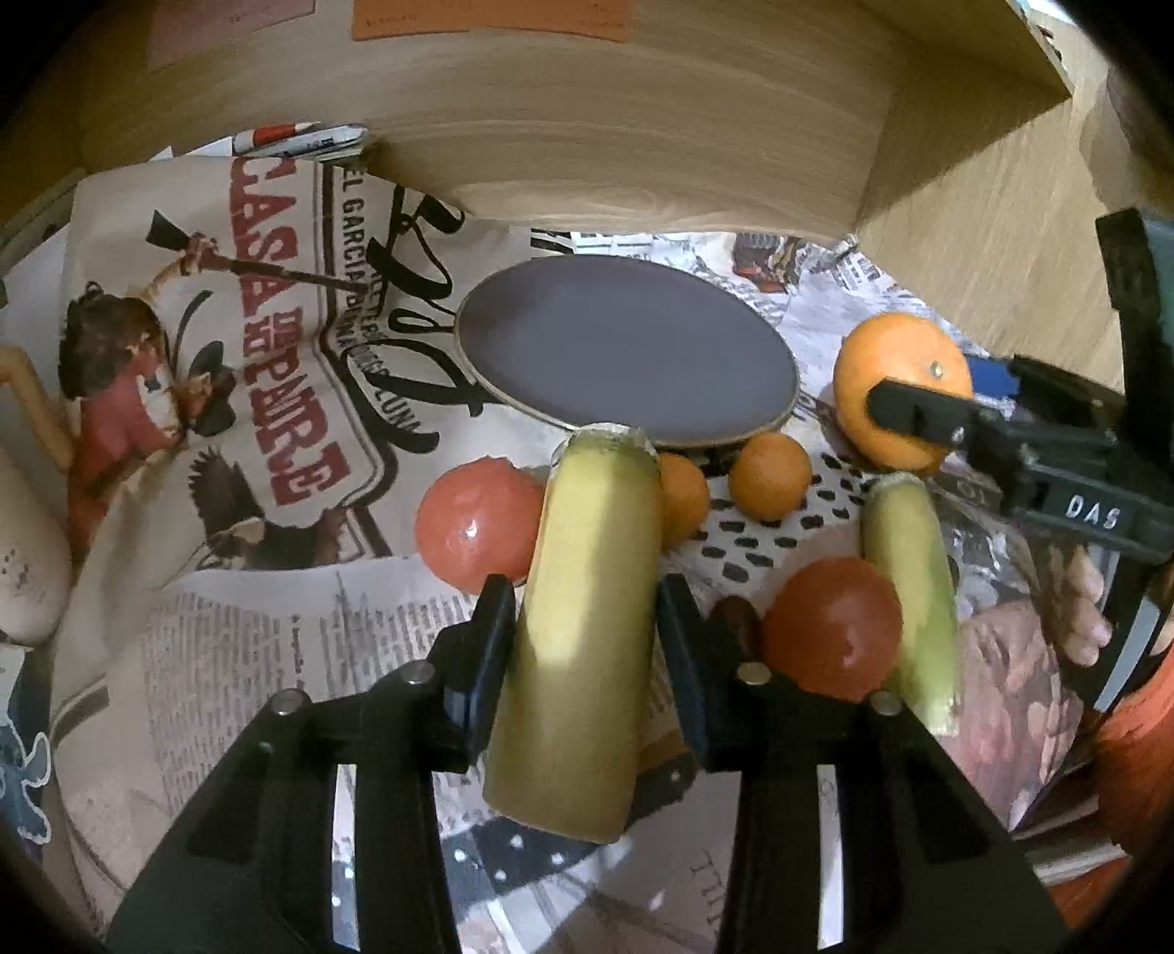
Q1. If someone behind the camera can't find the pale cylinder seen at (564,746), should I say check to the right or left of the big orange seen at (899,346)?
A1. left

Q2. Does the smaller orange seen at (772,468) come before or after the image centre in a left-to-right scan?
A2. after

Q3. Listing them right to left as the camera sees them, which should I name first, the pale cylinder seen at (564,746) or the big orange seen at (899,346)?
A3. the big orange

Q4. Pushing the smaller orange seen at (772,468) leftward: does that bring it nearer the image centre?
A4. yes

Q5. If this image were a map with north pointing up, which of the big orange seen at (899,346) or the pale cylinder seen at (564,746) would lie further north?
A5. the big orange

